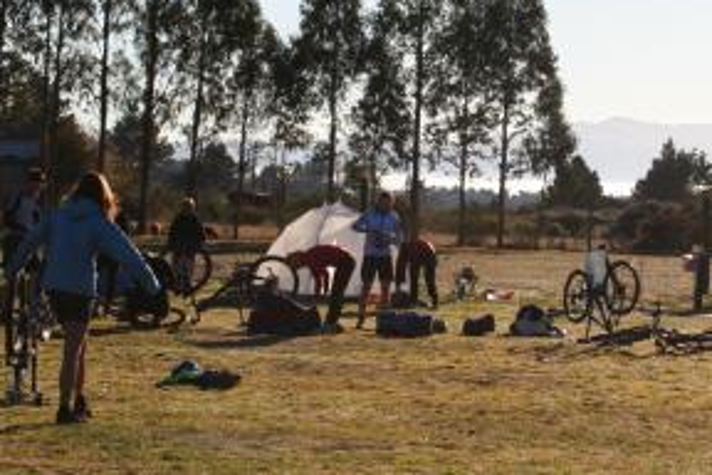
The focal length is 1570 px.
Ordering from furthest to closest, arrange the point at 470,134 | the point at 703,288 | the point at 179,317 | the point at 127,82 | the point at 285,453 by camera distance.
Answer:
the point at 470,134 > the point at 127,82 > the point at 703,288 > the point at 179,317 > the point at 285,453

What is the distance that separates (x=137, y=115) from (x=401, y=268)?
98.1ft

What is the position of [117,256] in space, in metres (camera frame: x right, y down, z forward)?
(-1.81, 0.14, 12.13)

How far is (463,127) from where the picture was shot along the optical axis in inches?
2445

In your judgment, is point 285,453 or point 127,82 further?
point 127,82

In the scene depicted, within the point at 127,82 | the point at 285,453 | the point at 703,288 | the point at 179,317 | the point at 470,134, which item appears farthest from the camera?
the point at 470,134

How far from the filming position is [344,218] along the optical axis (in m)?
25.7

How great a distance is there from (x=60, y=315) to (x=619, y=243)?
50989mm

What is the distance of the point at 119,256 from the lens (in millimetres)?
12140

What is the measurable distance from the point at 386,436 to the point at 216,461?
67.8 inches

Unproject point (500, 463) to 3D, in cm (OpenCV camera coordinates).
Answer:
(98, 154, 1063)

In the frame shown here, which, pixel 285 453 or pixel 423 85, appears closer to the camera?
pixel 285 453

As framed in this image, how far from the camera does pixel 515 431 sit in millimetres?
12231

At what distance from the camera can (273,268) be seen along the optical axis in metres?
25.5

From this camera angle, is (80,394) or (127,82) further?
(127,82)

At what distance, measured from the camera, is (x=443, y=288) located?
30.6m

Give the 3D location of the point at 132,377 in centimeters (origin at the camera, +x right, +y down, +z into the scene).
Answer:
(-212, 133, 1513)

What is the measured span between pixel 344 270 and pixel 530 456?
10.5 meters

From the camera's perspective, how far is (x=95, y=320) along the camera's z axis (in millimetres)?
20897

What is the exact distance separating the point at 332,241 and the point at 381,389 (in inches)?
422

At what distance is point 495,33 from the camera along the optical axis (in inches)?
2515

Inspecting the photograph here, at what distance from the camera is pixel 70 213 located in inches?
472

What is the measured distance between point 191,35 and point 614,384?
132 feet
